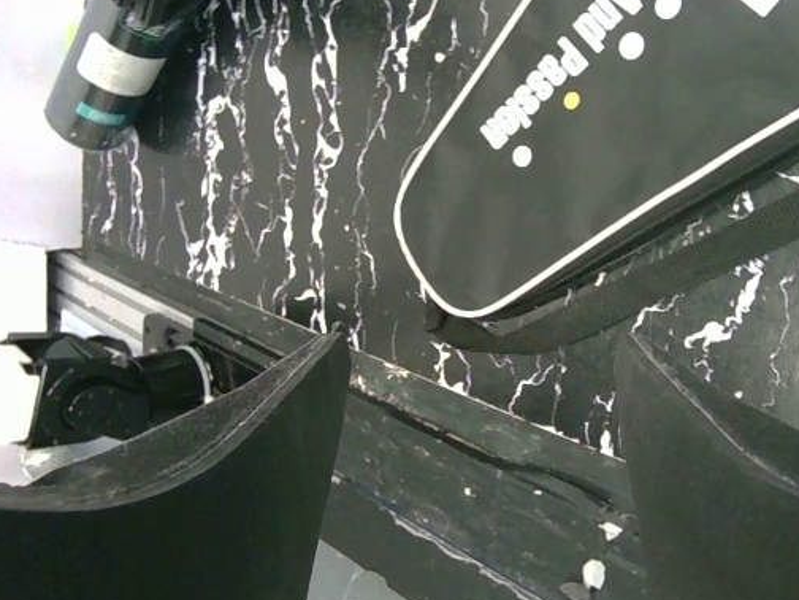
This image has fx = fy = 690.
the bag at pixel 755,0 depth along approach from the fingertips (centimeters):
18.4
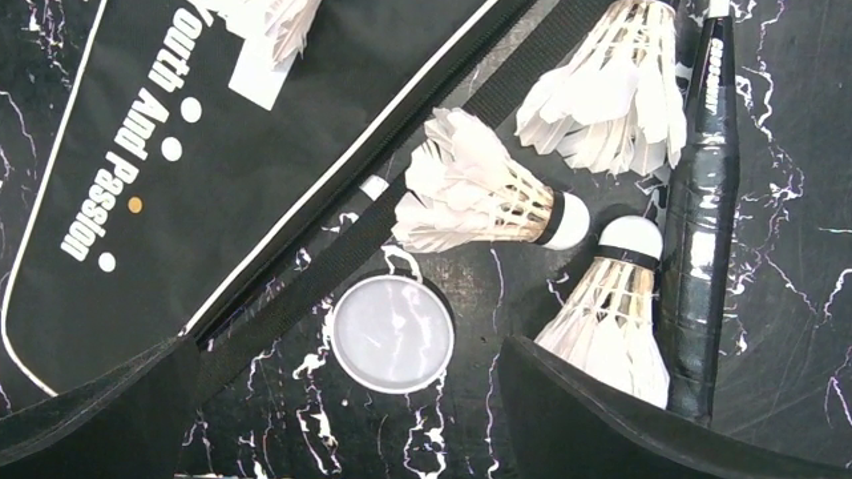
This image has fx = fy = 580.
the white shuttlecock at pixel 475,200 depth along approach from the fingertips (centimeters):
9.1
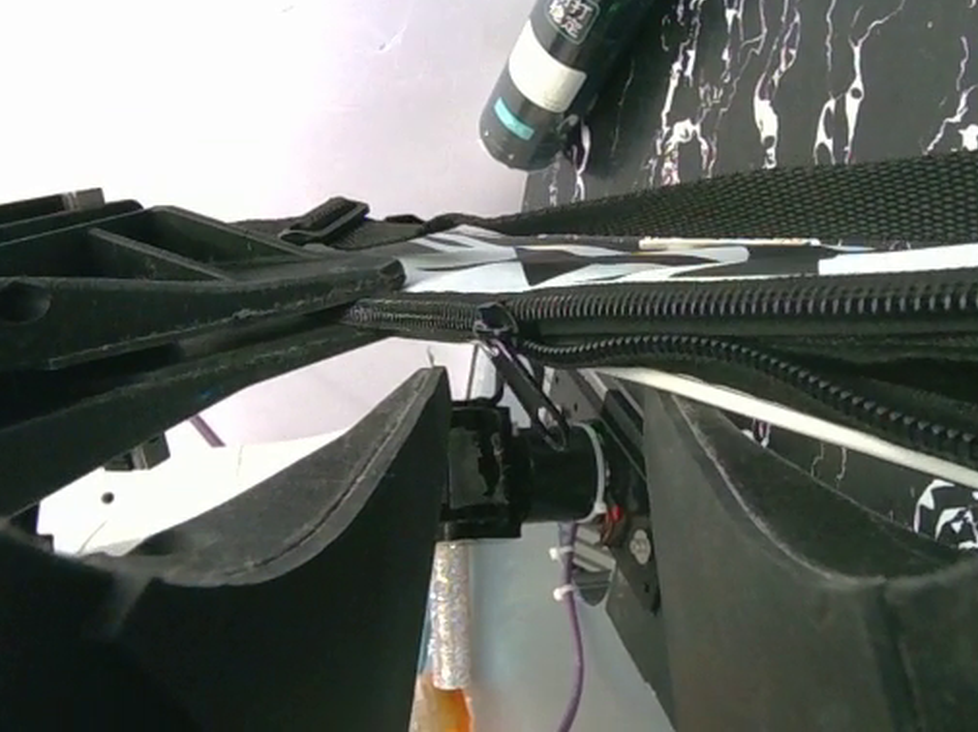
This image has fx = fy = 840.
the zip slider depth along approach from the fingertips (centimeters):
1.1
